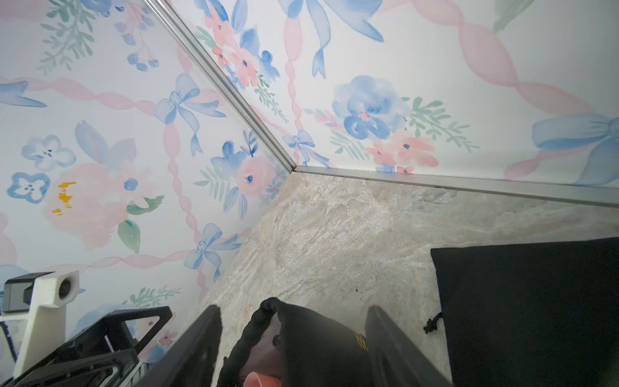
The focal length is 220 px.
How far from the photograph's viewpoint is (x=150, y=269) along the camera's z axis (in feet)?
2.031

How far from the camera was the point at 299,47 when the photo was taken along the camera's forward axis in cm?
39.2

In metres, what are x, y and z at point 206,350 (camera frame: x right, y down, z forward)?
(-0.033, 0.054, 0.080)

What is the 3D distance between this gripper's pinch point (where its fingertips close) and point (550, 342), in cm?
26.9

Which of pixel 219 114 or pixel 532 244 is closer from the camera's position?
pixel 532 244

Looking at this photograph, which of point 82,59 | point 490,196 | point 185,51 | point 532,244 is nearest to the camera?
point 532,244

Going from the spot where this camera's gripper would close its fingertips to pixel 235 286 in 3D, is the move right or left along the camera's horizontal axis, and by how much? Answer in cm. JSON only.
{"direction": "left", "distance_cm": 15.8}

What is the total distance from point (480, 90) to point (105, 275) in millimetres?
843

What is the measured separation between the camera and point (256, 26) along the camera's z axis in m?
0.429

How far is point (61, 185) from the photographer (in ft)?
1.650

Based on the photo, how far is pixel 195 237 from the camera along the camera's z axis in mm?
676

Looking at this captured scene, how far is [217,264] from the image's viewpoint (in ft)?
2.365

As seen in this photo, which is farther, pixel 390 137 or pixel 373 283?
pixel 390 137

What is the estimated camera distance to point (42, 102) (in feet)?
1.546

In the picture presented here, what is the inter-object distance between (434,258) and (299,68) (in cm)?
38.9

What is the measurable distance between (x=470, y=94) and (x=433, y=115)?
0.170 feet

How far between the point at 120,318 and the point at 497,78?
0.533m

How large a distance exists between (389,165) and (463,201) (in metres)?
0.145

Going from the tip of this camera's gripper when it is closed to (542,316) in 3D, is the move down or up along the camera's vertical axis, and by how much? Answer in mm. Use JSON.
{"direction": "down", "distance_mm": 61}

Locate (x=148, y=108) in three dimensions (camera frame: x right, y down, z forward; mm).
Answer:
(-392, -211, 576)

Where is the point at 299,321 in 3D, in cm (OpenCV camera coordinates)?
(0.4, 10.3, 18.8)

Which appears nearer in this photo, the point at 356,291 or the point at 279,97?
the point at 356,291

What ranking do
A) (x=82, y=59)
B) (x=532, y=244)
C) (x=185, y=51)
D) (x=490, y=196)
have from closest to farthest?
(x=532, y=244) → (x=490, y=196) → (x=82, y=59) → (x=185, y=51)

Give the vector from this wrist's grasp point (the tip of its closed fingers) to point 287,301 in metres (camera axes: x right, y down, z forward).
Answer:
(-0.017, 0.155, 0.349)

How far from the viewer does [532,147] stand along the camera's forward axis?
0.272 meters

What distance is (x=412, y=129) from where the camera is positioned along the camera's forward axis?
1.185ft

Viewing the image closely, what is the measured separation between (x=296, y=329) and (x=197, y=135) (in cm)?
61.1
